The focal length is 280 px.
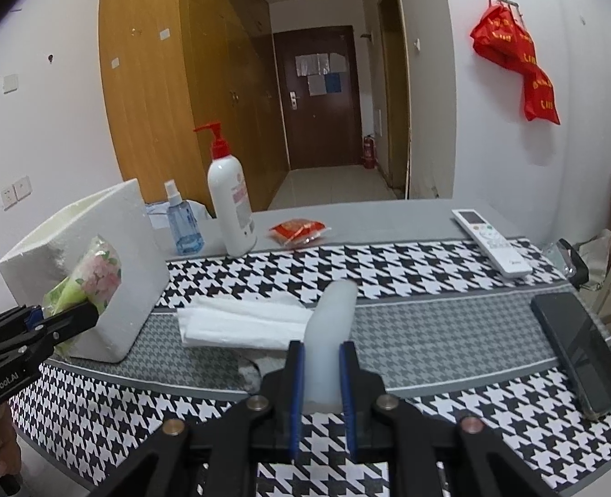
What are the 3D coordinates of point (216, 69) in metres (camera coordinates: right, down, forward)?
(-0.586, -1.179, 1.480)

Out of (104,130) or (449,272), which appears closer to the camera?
(449,272)

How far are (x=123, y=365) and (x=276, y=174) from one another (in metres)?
3.05

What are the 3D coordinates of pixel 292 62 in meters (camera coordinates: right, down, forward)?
(-0.210, -2.493, 3.108)

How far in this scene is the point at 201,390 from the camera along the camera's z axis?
0.709 ft

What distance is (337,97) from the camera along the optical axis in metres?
3.32

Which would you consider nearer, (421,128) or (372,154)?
(421,128)

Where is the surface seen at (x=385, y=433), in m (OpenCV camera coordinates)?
(0.022, 0.050, 0.062)

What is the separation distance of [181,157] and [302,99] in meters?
2.58

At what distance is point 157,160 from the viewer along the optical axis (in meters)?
1.37

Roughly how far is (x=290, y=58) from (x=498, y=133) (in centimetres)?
307.1

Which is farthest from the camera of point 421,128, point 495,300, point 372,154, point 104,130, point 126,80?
point 372,154

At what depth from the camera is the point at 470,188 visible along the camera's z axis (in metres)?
1.19

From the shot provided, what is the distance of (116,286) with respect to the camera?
16.8 cm

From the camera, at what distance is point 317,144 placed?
3678 millimetres

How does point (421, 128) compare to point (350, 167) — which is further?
point (350, 167)

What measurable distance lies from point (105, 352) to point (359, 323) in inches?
11.23

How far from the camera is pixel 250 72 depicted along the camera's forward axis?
84.32 inches

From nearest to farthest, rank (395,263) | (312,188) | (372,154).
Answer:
1. (395,263)
2. (312,188)
3. (372,154)

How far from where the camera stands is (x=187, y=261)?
1.407ft

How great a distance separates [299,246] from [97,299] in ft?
0.97

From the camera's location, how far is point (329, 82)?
3.22 m

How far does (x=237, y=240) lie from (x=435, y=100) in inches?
55.59
